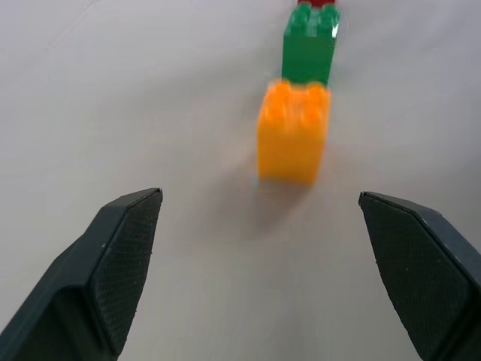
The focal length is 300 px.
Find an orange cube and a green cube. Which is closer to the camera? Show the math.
Orange cube: at (293, 123), depth ≈ 14.8 cm
Green cube: at (304, 31), depth ≈ 19.9 cm
Depths: 14.8 < 19.9
Closer: orange cube
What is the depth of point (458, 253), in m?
0.062
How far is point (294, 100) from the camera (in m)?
0.157
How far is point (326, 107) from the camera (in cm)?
15.5
